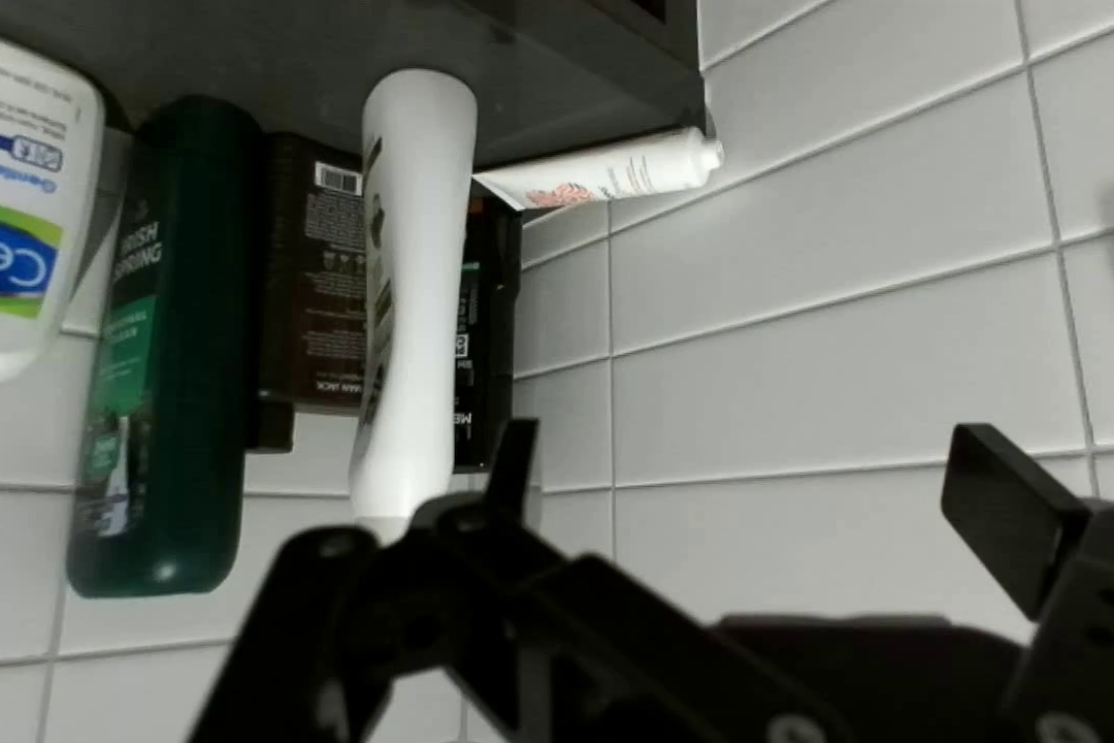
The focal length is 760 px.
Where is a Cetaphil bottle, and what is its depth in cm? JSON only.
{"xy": [7, 216], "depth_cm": 30.1}
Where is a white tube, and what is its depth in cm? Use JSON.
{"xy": [605, 169], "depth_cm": 38.3}
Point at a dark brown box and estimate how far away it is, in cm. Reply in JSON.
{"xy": [317, 267], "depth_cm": 38.4}
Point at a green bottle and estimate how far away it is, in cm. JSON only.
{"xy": [166, 350], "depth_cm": 32.1}
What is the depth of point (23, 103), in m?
0.305
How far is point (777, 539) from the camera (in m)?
0.345
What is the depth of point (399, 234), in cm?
32.0
